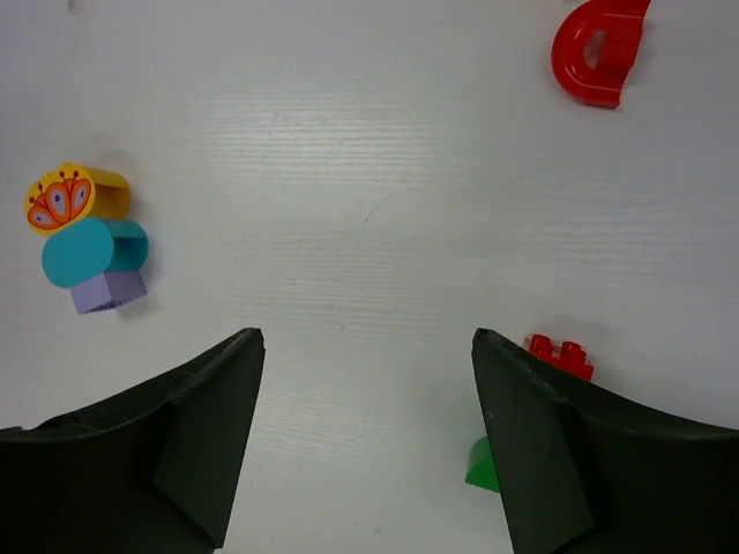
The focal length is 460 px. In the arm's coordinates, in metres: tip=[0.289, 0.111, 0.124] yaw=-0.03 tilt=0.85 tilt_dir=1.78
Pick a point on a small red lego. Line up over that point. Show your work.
Small red lego: pixel (568, 358)
Spot straight below the gripper: (424, 301)
Gap right in the picture ≈ 0.077 m
Gap up in the picture ≈ -0.024 m
Picture right, in the arm's axes = (cos(yaw), sin(yaw)) = (cos(-0.03), sin(-0.03)) = (1.000, -0.030)
Picture up, in the arm's axes = (-sin(yaw), cos(yaw)) = (0.030, 1.000)
Move = gap right × picture right + gap up × picture up = 0.077 × (1.000, -0.030) + (-0.024) × (0.030, 1.000) = (0.076, -0.026) m
New position = tip + move = (0.289, 0.111) + (0.076, -0.026) = (0.365, 0.085) m
Length of the move = √(0.076² + (-0.026)²) = 0.080 m
Lined up before the move (within 0.02 m)? 0.080 ≥ 0.02, so no
